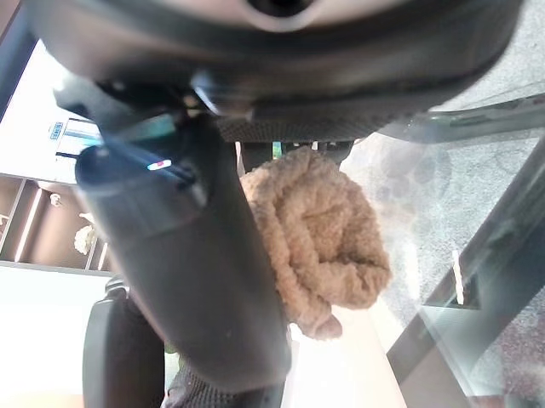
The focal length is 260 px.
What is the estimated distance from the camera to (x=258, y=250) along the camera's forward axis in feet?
0.247

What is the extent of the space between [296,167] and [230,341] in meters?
0.059

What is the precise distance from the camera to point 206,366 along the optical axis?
86 millimetres

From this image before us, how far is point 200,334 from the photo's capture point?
0.077 m

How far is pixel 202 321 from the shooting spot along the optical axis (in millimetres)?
75

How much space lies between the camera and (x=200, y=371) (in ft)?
0.289

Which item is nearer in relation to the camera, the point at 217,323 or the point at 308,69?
the point at 308,69

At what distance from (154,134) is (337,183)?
0.054 metres

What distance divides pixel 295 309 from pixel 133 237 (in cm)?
5.3

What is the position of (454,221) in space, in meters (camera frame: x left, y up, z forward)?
(-0.428, -0.021, 0.619)

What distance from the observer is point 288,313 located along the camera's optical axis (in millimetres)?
86

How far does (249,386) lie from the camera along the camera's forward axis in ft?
0.311

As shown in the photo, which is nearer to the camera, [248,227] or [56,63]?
[56,63]

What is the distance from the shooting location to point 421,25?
0.143 ft

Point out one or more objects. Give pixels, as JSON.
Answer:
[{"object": "cloth", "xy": [319, 246]}]

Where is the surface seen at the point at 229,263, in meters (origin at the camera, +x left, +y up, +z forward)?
(0.012, -0.013, 0.068)

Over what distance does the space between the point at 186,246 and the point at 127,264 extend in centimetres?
1.6

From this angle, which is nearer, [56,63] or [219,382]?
[56,63]
